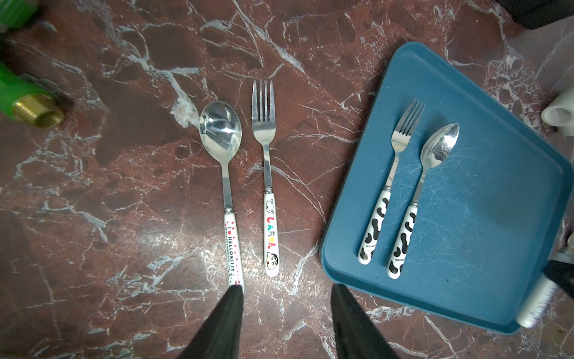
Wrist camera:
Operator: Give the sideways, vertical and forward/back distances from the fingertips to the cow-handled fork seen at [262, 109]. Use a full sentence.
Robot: Getting the fingertips onto the cow-handled fork seen at [262, 109] requires moving 24 millimetres left, 56 millimetres up and 141 millimetres forward.
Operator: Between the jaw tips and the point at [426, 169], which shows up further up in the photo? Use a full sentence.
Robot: The point at [426, 169] is further up in the photo.
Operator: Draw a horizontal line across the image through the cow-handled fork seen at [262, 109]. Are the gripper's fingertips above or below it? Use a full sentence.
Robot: In the image, the gripper's fingertips are below the cow-handled fork seen at [262, 109].
